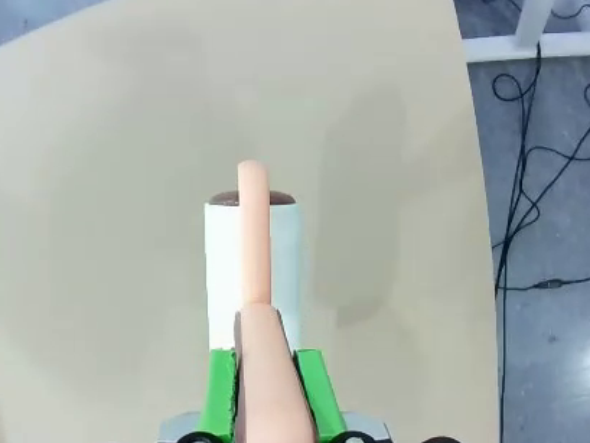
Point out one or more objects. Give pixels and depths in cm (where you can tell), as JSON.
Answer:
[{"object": "roller", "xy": [286, 274]}, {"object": "bare table", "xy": [107, 137], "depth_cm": 39.8}]

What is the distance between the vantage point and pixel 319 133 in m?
0.349

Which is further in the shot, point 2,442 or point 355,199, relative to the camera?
point 2,442

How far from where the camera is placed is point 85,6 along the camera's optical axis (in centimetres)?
144.6

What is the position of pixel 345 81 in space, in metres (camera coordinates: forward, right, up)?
(0.345, 0.034, 0.095)

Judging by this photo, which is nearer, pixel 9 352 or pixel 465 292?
pixel 465 292

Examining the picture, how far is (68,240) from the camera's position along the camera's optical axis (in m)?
0.406

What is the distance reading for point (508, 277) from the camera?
3.523ft

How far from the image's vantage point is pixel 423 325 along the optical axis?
12.77 inches

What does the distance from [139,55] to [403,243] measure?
0.826 feet

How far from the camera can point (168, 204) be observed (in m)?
0.379

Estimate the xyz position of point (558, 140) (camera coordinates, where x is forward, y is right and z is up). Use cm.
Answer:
(105.3, 58.7, 18.4)

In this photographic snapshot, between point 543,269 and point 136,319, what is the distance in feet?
3.100

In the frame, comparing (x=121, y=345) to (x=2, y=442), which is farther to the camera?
(x=2, y=442)

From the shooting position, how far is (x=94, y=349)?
15.55 inches

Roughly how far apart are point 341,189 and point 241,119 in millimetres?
89

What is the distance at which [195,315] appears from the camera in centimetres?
37.0

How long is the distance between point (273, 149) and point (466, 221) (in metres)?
0.139
